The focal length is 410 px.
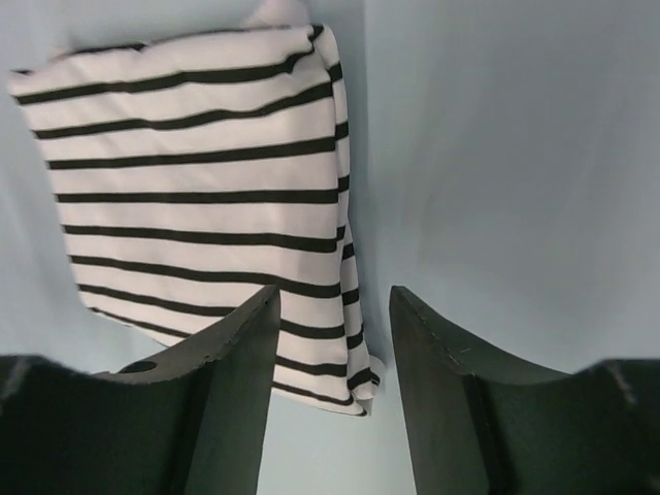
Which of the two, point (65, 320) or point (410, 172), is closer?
point (410, 172)

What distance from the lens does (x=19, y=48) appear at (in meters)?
0.28

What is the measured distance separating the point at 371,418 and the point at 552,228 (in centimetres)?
14.0

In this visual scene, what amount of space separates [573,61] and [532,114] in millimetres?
19

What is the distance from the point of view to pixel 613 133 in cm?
13.0

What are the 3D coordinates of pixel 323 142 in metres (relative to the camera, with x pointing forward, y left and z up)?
(0.166, 0.003, 0.044)

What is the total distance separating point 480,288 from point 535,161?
5.5 cm

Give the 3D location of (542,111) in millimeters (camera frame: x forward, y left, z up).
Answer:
(137, -71, 47)

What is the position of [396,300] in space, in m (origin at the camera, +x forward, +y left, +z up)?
(0.138, -0.022, -0.017)

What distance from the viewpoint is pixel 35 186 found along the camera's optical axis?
1.083 ft

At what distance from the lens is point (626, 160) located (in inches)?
5.12

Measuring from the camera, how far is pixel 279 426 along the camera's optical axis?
27.4 centimetres

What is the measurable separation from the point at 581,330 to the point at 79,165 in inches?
11.04

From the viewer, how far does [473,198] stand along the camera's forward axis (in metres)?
0.16

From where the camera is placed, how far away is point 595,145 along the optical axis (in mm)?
133

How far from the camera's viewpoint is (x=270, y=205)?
0.19 meters

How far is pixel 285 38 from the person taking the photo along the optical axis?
0.16 m

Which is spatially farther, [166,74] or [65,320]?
[65,320]

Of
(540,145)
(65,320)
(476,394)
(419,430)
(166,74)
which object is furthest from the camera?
(65,320)

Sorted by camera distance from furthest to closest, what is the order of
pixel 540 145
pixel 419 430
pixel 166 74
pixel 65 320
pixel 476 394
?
pixel 65 320 > pixel 166 74 > pixel 540 145 > pixel 419 430 > pixel 476 394

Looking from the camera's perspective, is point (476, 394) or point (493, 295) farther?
point (493, 295)

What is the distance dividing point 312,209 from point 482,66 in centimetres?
8.5

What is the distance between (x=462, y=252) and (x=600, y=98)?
0.231 ft
